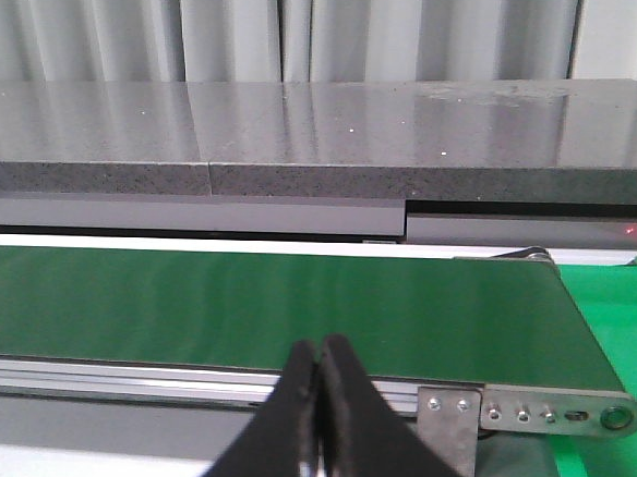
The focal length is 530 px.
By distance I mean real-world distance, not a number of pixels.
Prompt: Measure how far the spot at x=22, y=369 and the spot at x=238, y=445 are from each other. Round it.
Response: ~32 centimetres

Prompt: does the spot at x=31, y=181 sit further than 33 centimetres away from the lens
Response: Yes

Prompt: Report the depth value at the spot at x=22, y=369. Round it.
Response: ~34 centimetres

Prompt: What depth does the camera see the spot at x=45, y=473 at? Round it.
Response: ~35 centimetres

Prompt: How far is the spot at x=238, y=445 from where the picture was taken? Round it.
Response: ~8 centimetres

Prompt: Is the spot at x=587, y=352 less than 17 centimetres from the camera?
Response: No

